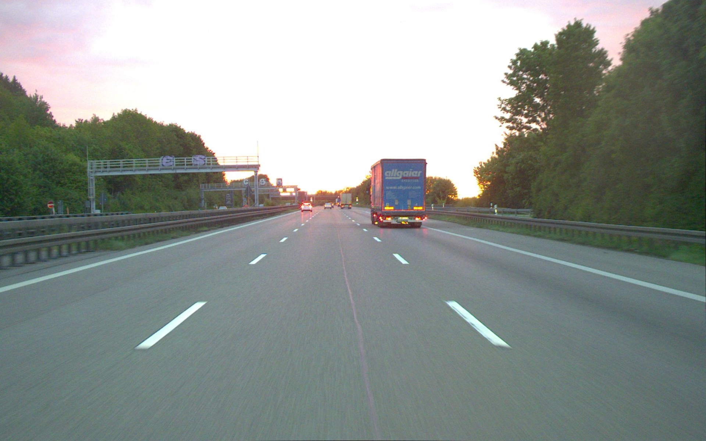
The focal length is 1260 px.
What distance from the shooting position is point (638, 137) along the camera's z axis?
5421cm

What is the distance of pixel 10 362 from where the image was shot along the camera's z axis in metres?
12.6

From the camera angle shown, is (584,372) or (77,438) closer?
(77,438)

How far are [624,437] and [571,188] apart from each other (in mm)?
64404

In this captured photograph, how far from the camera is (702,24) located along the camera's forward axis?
4092cm

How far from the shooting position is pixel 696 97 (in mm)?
44207

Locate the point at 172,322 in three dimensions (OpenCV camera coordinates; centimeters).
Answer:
(-236, 141, 1672)

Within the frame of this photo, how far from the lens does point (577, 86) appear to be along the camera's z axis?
70.9 meters

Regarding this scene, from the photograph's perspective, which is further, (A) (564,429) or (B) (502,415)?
(B) (502,415)

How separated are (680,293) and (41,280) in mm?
13068

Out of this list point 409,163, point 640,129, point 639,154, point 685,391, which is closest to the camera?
point 685,391

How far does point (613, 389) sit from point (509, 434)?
2235 mm

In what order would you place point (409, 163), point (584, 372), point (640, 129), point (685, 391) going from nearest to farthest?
point (685, 391) < point (584, 372) < point (640, 129) < point (409, 163)

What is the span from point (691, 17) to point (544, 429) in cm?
3769

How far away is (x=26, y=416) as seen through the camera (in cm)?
949

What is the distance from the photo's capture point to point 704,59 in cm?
4439

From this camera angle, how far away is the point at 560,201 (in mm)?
74602

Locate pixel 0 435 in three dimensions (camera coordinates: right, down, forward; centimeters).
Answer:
(-239, 149, 860)

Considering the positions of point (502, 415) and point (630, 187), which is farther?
point (630, 187)

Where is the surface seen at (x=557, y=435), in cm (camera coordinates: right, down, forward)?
(139, 146, 845)

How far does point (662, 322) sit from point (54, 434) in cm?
976

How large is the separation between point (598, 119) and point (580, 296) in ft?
165

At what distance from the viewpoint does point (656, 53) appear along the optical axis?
5144 cm
